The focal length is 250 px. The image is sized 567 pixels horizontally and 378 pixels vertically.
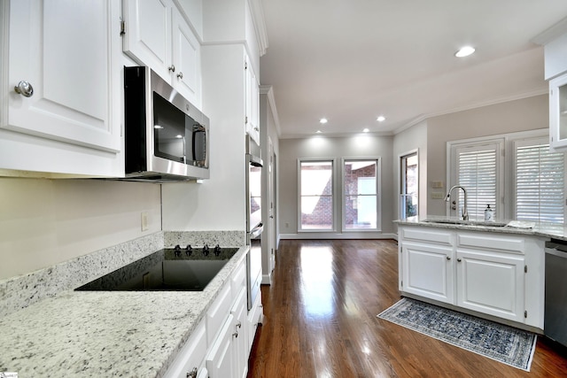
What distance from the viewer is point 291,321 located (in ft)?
7.80

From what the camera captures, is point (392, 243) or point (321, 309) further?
point (392, 243)

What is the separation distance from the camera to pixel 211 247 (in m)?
1.72

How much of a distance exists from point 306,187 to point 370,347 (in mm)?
4542

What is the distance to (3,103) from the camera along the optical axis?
0.56 m

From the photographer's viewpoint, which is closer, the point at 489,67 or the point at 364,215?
the point at 489,67

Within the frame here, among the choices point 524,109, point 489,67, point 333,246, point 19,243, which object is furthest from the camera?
point 333,246

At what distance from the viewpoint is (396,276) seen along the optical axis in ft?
11.8

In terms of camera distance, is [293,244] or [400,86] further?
[293,244]

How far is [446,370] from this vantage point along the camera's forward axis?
1.74m

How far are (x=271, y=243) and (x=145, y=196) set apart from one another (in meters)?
2.34

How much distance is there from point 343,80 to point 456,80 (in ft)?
4.88

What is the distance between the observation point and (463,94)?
12.2ft

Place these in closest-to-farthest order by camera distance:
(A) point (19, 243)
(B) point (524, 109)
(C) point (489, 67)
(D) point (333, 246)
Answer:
1. (A) point (19, 243)
2. (C) point (489, 67)
3. (B) point (524, 109)
4. (D) point (333, 246)

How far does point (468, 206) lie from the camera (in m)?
4.27

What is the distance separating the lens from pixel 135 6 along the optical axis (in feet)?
3.38

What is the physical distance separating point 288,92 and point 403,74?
1512 millimetres

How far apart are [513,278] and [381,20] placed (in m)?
2.48

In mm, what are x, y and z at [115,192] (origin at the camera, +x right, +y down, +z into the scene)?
(-892, 19, 1324)

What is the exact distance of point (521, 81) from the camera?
326cm

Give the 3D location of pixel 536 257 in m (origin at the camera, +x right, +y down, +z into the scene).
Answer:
(2.10, 0.57, 2.07)

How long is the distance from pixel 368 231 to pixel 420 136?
2518 mm

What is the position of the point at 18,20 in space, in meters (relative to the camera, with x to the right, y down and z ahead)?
(-0.63, -0.40, 0.59)
